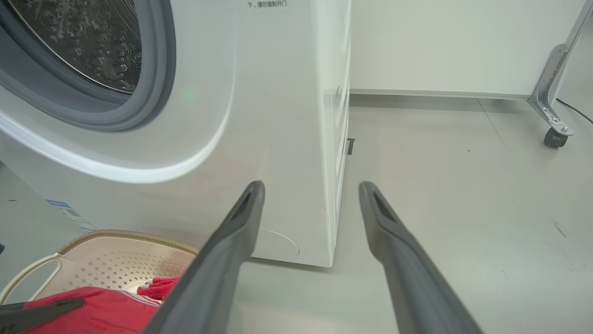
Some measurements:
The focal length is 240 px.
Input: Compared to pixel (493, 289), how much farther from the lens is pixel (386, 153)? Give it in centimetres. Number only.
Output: 31.9
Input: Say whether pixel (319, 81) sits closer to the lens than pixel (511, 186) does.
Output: yes
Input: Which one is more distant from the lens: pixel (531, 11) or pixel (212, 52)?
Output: pixel (531, 11)
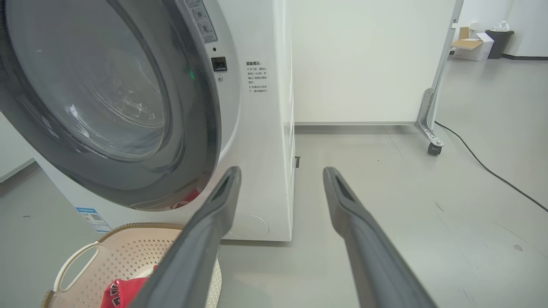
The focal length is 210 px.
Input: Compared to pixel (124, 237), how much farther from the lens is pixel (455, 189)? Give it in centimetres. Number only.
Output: 20.3
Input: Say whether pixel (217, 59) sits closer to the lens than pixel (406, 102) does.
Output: yes
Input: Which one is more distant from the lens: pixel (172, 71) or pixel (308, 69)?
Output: pixel (308, 69)
